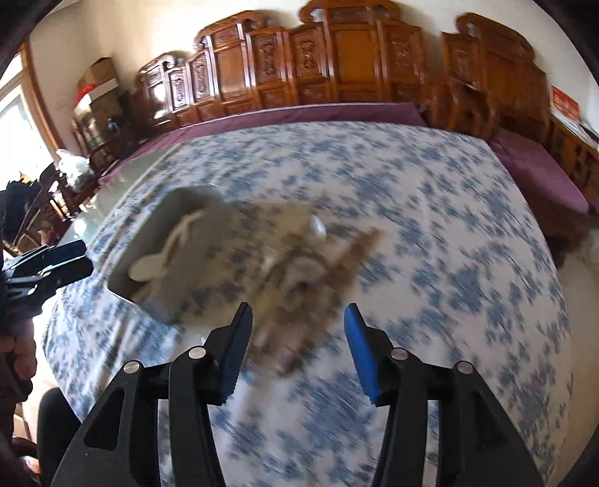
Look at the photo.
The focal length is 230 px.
i need the depth for the spot at x=172, y=150
Answer: 66.4 cm.
Distance of the spot at x=280, y=159 from camera < 70 cm? (Y/N)
Answer: Y.
I want to know how far the spot at x=148, y=115 is from the camera.
Answer: 133.6 cm.
In terms of depth, which comes first from the camera: the spot at x=300, y=177 or the spot at x=229, y=146?
Answer: The spot at x=300, y=177.
How far is the spot at x=108, y=255 from me, looking through this camera?
Answer: 37.0 cm.
